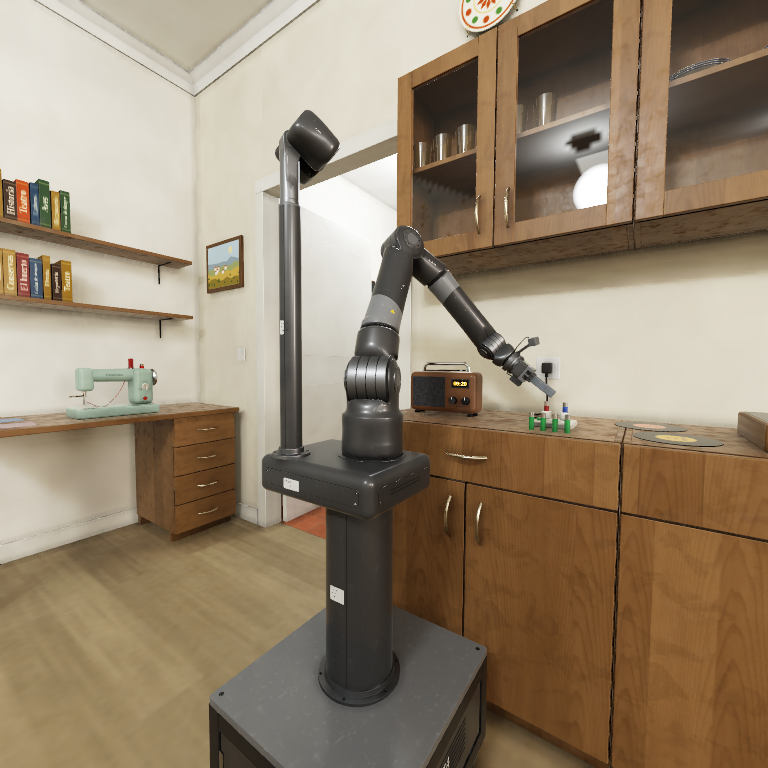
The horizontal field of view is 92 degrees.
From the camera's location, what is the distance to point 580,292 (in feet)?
4.277

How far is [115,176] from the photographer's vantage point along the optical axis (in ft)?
7.451

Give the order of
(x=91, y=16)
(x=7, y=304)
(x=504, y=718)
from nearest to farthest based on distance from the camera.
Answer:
(x=504, y=718), (x=7, y=304), (x=91, y=16)

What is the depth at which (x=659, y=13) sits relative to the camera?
3.060 feet

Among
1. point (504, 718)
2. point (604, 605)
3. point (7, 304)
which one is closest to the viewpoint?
point (604, 605)

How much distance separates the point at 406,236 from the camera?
1.017 meters

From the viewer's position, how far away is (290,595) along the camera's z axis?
1667 millimetres

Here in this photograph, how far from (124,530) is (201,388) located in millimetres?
1016

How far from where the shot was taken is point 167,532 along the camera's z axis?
2.284 meters

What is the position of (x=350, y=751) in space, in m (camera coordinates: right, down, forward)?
(-0.064, 0.701, 0.708)

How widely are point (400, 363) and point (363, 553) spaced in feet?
3.417

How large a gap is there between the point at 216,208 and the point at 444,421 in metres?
2.334

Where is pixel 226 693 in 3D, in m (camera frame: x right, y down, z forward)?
(-0.353, 0.693, 0.831)

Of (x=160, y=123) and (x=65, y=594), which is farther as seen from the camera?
(x=160, y=123)

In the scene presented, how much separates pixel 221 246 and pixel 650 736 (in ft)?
9.610

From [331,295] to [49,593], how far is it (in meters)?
2.211

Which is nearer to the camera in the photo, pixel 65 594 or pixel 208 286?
pixel 65 594

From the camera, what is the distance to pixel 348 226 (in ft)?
13.290

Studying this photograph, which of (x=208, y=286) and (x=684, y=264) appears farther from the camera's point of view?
(x=208, y=286)

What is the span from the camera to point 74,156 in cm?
210.7

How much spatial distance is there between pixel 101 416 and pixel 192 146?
201.2 cm

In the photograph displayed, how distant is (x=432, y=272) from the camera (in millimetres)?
1066

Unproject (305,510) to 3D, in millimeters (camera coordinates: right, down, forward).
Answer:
(-544, 876, 2568)
